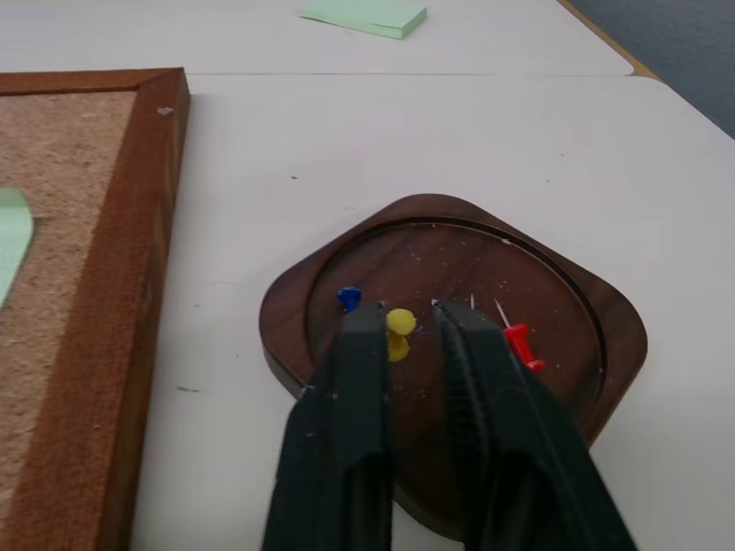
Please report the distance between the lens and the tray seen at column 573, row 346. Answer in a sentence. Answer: The depth is 12.9cm.
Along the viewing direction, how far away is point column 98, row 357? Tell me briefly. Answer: Close to 10.8cm.
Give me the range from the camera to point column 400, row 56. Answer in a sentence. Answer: I'd estimate 27.6cm.
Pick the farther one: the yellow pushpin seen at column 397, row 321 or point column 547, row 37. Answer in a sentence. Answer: Point column 547, row 37 is more distant.
